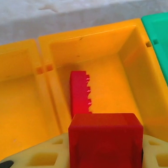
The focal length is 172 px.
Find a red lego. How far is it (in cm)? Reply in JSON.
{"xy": [105, 149], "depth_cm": 6.7}
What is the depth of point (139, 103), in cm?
24.9
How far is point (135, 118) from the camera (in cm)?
7.3
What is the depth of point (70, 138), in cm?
6.5
